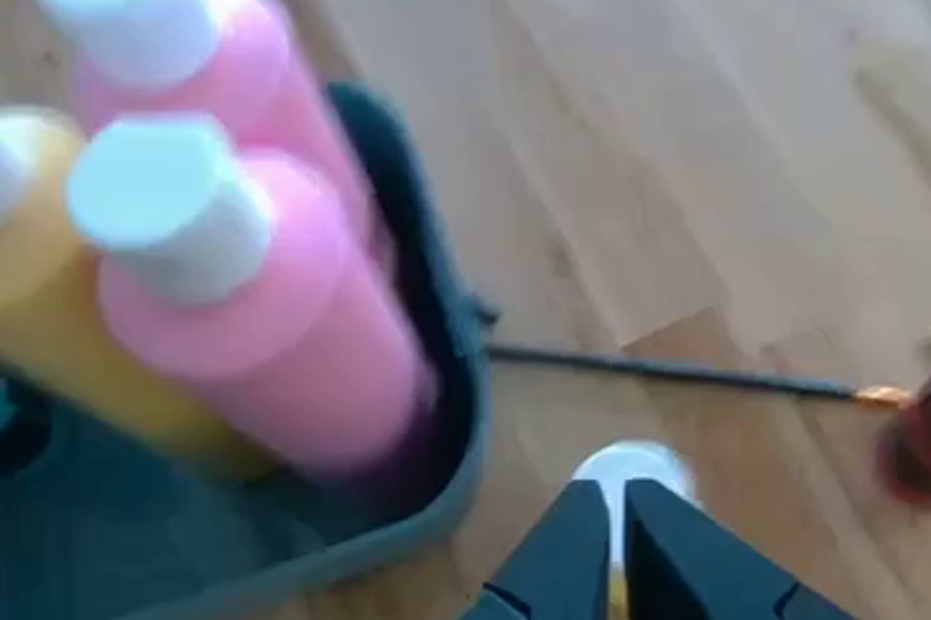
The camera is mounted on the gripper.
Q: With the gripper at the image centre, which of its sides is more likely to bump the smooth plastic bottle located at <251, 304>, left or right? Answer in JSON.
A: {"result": "left"}
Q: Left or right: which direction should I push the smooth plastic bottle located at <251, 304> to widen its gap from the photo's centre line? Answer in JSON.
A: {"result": "left"}
